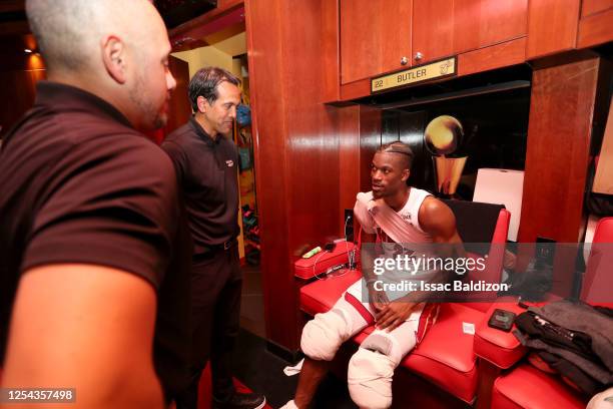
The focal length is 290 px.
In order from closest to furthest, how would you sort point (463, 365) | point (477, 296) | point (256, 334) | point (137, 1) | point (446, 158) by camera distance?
point (137, 1) < point (463, 365) < point (477, 296) < point (446, 158) < point (256, 334)

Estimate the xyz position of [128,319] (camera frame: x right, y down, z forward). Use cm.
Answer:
(-19, 13, 32)

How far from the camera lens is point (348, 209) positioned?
2262 millimetres

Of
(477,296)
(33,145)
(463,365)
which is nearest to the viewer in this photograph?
(33,145)

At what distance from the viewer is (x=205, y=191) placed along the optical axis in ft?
4.45

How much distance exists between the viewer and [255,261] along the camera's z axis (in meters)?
3.82

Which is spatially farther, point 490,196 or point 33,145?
point 490,196

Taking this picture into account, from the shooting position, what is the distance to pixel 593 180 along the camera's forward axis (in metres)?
1.27

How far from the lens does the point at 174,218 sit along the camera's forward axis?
0.41m

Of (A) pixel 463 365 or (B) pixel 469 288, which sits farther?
(B) pixel 469 288

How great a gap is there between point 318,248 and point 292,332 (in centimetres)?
60

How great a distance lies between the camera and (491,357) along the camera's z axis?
108 cm

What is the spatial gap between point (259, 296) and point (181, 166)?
6.70 ft

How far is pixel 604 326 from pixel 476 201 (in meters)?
0.88

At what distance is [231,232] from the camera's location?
149 cm

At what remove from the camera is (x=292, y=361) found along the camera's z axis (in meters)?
2.01

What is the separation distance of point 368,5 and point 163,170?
1.85 metres

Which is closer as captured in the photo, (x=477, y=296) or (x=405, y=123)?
(x=477, y=296)

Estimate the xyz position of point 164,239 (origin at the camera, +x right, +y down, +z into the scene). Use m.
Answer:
(-0.18, 0.04, 0.37)

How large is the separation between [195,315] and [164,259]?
1120 millimetres

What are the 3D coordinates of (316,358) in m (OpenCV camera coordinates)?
(0.05, 0.75, 1.42)

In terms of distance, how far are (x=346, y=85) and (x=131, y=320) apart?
6.17 ft

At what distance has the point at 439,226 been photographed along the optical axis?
4.81ft
